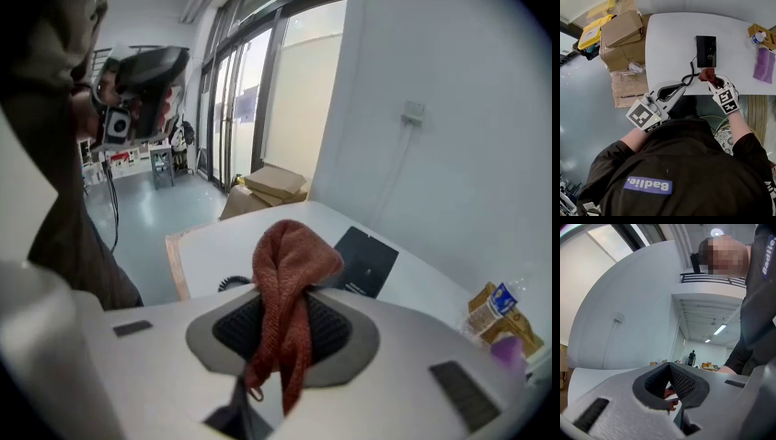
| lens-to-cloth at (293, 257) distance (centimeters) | 10 |
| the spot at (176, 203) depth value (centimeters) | 176 |
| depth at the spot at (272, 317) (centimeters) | 8 |
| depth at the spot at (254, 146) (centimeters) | 132 |
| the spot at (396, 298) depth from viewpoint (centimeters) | 24 |
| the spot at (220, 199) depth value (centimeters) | 203 |
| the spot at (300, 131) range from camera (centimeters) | 100 |
